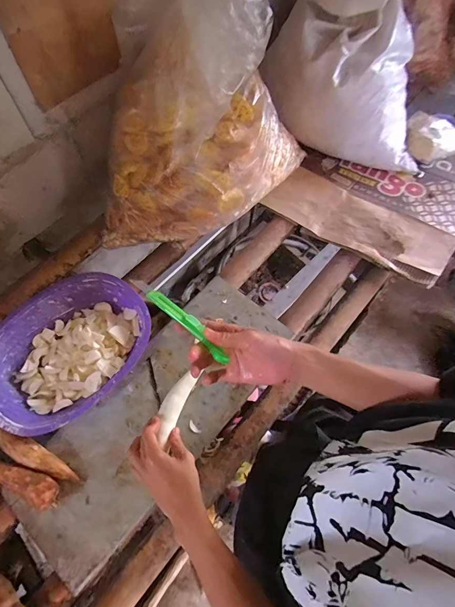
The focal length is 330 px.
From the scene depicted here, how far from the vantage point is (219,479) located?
0.537 meters

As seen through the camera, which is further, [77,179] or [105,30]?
[77,179]

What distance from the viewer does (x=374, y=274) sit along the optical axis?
28.70 inches

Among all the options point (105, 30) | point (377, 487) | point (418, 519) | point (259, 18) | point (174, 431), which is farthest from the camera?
point (105, 30)

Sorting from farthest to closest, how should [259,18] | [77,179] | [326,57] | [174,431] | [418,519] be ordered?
[77,179] → [326,57] → [174,431] → [259,18] → [418,519]

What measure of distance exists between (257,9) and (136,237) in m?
0.452

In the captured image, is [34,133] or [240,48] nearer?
[240,48]

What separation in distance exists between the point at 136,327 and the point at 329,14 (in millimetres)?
770

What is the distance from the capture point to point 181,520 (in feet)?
1.452

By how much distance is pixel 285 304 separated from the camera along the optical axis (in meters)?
1.123

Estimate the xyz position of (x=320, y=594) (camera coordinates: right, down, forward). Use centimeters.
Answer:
(7.7, 24.4, 28.4)

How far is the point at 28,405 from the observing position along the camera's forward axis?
58.1 centimetres

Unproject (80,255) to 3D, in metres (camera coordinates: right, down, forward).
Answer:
(-0.348, -0.113, 0.770)

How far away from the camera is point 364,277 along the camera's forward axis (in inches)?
28.80

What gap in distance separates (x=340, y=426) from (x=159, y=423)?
0.278 m

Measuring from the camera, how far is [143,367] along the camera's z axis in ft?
2.035

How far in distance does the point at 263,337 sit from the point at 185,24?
456 millimetres

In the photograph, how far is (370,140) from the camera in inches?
31.47

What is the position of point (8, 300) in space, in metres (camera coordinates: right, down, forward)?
(-0.463, -0.006, 0.683)

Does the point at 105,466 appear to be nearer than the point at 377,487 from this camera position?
No

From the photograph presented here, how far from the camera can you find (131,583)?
1.595 ft

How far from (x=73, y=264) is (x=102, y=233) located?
9.7 centimetres

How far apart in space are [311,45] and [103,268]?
80.8 centimetres
